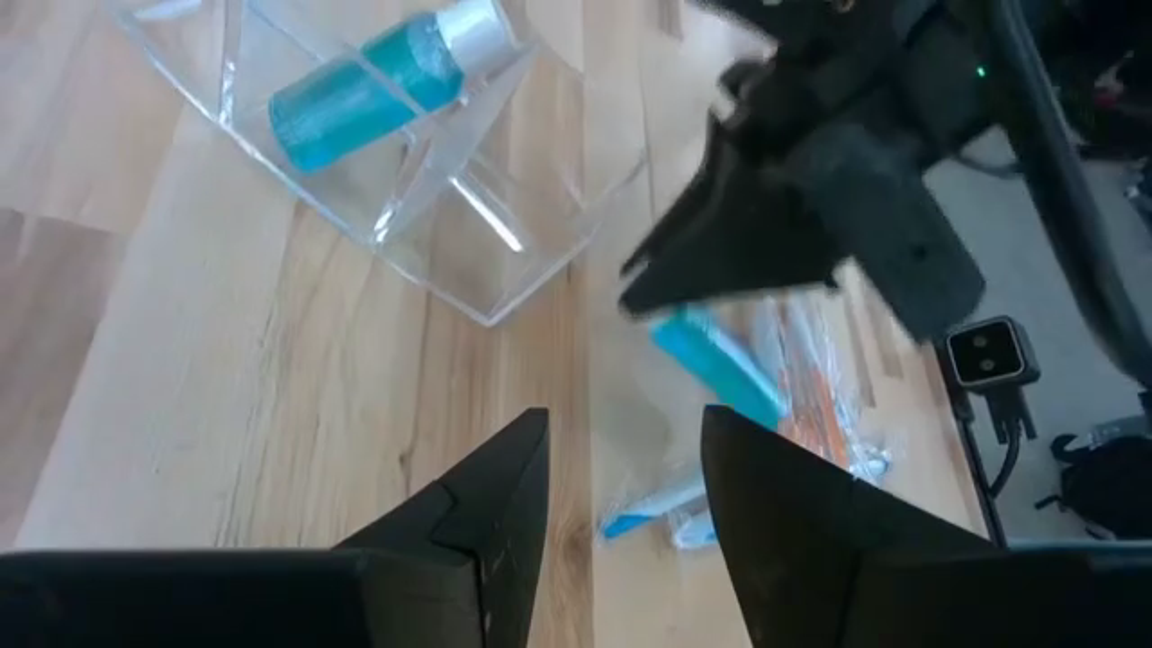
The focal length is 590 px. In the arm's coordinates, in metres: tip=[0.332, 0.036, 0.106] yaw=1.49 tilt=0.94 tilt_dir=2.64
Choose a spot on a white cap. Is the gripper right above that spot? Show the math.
White cap: pixel (486, 42)
Where the gripper would land: (440, 526)
Offset right in the image ≈ -0.026 m (as if seen from straight overhead; perspective puts the point's pixel right of the landing spot)
Offset up in the image ≈ 0.140 m
Image right, in the arm's axes = (cos(yaw), sin(yaw)) = (cos(1.49), sin(1.49)) = (0.081, 0.997)
Image up, in the arm's axes = (-sin(yaw), cos(yaw)) = (-0.997, 0.081)
Move = offset right · image right + offset up · image up = -0.026 · (0.081, 0.997) + 0.140 · (-0.997, 0.081) = (-0.142, -0.015) m
Target = tip + move = (0.332, 0.036) + (-0.142, -0.015) = (0.190, 0.021) m
Distance to move = √((-0.142)² + (-0.015)²) = 0.143 m
Lined up (within 0.02 m)? 0.143 ≥ 0.02, so no
